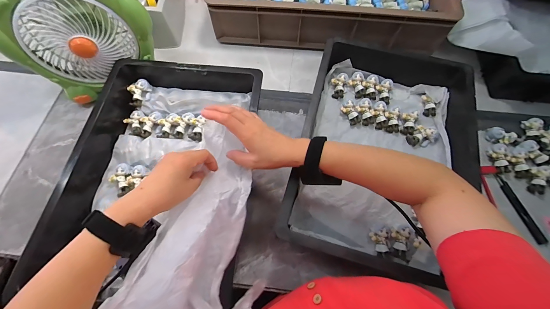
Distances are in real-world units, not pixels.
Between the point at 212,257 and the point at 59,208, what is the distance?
305 mm

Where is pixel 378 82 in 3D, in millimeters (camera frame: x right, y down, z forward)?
(238, -166, 546)

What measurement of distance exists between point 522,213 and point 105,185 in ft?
2.488

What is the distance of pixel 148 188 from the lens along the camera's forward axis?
0.958 feet

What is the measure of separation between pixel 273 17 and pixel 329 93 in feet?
0.728

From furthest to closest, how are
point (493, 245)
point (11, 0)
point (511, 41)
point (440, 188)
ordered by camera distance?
point (511, 41), point (11, 0), point (440, 188), point (493, 245)

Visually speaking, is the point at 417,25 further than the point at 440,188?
Yes

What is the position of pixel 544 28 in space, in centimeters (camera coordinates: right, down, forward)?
(55.8, -26.1, 49.0)

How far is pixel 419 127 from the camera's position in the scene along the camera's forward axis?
0.491 metres

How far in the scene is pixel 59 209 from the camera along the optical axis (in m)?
0.416

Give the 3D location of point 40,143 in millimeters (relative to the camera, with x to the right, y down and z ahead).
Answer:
(-496, -23, 502)

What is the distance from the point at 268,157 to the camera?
34.6 centimetres

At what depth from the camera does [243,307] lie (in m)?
0.323

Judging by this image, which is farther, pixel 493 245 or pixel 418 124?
pixel 418 124

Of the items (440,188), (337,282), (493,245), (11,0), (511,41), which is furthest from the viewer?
(511,41)

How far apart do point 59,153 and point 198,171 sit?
364mm

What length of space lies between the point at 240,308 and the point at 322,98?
0.435 meters

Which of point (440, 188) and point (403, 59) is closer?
point (440, 188)

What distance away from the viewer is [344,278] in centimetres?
31.6

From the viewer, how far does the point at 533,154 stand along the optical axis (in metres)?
0.431

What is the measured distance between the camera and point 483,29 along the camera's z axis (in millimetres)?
499

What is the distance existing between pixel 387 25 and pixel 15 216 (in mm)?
852

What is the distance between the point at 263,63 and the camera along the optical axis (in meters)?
0.611
